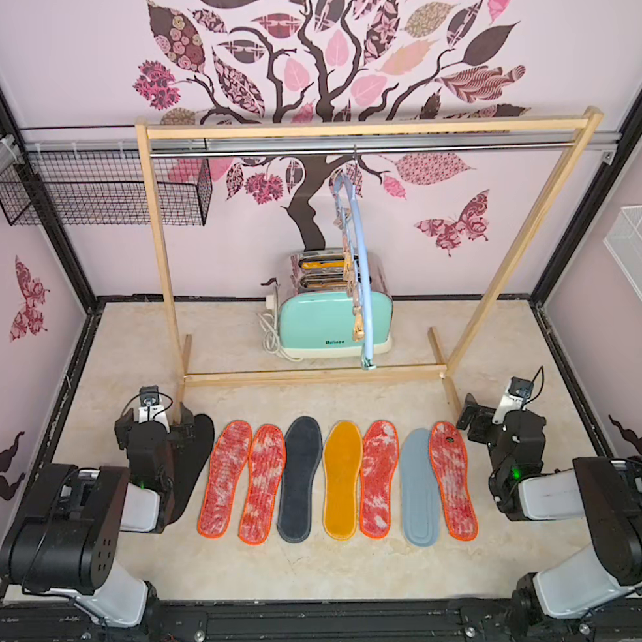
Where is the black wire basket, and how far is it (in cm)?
(87, 198), 107.6 cm
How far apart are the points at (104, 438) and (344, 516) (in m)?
0.52
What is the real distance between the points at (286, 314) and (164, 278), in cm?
29.6
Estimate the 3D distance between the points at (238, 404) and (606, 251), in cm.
81.7
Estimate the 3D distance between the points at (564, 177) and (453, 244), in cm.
49.2
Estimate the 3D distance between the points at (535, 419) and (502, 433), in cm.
5.4
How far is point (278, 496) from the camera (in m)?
0.90
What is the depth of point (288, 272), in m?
1.07
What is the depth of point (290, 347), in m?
1.07
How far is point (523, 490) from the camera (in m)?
0.69
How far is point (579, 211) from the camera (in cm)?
106.5
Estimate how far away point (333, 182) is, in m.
1.04
